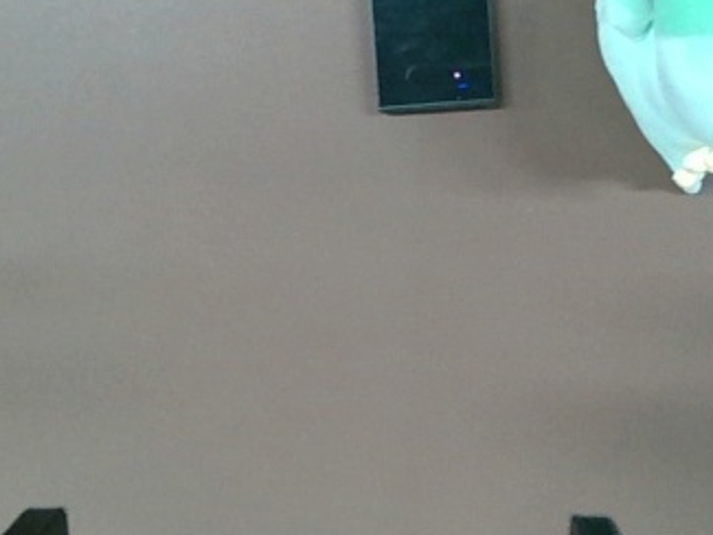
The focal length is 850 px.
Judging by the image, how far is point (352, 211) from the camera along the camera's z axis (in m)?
0.548

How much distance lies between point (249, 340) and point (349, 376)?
0.235 feet

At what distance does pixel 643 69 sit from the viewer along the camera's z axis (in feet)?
1.409

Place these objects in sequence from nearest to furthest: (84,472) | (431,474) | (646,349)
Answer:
(646,349), (431,474), (84,472)

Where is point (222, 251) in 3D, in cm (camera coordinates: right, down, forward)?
(-8.8, -1.1, 56.5)

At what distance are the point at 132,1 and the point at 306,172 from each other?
15.5 cm

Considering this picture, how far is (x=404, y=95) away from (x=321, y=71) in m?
0.057

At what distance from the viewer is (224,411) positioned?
23.21 inches

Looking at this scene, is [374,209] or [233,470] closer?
[374,209]

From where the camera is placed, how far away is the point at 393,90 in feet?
1.689

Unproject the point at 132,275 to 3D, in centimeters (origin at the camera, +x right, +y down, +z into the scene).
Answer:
(-15.0, 0.5, 57.8)

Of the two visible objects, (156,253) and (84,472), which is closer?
(156,253)

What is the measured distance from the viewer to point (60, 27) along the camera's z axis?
548 mm

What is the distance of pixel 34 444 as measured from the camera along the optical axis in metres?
0.616

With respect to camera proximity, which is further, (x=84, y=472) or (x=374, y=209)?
(x=84, y=472)

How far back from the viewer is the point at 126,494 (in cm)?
61.4

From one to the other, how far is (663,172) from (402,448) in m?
0.247

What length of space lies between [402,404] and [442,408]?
26mm

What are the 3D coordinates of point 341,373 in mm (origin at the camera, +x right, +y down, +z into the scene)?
(-10, 70, 572)

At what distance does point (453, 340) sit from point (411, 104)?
156 mm

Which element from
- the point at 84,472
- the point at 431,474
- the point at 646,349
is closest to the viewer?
the point at 646,349

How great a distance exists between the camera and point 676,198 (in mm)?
517

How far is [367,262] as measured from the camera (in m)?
0.553
